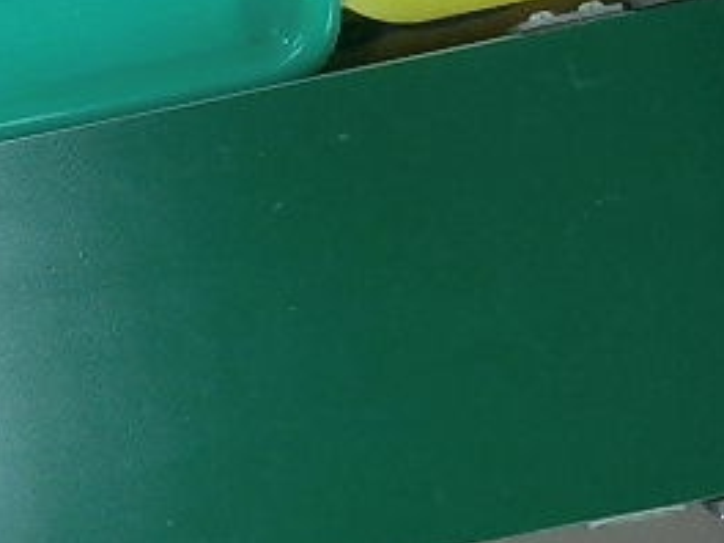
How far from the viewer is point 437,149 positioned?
38.7cm

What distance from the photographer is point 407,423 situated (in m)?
0.391

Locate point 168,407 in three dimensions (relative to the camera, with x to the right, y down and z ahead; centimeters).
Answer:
(-6.0, 4.2, 39.0)

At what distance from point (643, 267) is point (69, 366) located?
177 mm

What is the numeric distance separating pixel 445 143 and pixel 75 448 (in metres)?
0.147

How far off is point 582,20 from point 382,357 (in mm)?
116

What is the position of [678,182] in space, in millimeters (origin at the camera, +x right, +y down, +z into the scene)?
(95, -26, 388)

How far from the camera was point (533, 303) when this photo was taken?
389 mm

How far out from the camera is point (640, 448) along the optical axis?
0.391m

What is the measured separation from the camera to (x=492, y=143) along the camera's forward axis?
387 mm

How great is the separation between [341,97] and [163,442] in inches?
4.65

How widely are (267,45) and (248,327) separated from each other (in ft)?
0.340

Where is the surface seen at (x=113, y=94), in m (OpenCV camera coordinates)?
(-0.083, -0.059, 0.434)

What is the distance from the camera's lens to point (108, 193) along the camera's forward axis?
386mm

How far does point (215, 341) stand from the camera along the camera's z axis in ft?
1.277

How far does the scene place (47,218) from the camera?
1.269ft

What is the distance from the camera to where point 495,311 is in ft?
1.278

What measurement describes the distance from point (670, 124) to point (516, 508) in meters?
0.125
